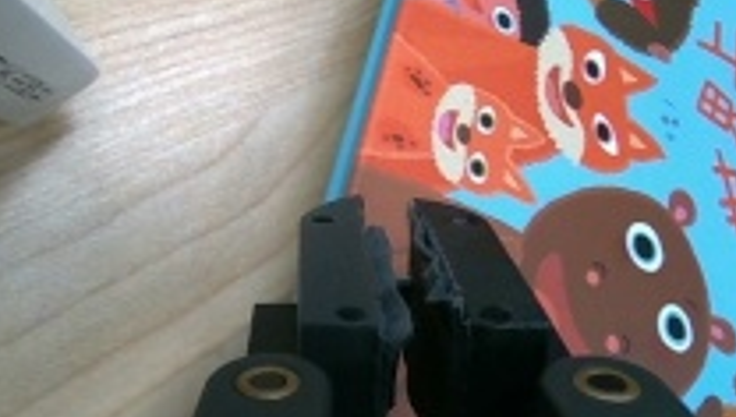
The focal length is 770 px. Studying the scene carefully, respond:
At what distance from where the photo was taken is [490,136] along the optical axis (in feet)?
0.444

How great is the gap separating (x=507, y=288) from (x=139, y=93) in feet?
0.243

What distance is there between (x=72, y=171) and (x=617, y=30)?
0.110 meters

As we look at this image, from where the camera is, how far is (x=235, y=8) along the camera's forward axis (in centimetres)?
14.2

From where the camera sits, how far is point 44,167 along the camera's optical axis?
4.55 inches

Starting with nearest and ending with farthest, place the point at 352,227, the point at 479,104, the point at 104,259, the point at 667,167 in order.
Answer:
1. the point at 352,227
2. the point at 104,259
3. the point at 479,104
4. the point at 667,167

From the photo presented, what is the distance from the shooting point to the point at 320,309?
0.079 m

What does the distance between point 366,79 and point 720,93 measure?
3.40 inches

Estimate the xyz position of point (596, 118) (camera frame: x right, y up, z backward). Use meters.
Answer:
(0.043, 0.017, -0.151)

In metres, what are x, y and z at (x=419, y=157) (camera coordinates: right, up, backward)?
(0.008, 0.008, -0.126)

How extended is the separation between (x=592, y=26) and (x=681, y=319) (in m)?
0.060

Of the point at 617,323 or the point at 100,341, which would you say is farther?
the point at 617,323

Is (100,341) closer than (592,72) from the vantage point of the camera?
Yes

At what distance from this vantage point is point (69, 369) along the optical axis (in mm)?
109

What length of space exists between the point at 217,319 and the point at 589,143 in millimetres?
76

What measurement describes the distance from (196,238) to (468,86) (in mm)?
54

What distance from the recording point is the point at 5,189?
112mm

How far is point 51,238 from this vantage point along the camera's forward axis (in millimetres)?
113

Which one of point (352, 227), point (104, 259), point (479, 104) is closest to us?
point (352, 227)

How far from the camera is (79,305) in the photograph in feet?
0.368

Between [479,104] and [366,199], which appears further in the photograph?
[479,104]

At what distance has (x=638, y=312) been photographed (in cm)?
14.2

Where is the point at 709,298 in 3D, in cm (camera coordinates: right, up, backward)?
(6.6, -1.8, -15.2)
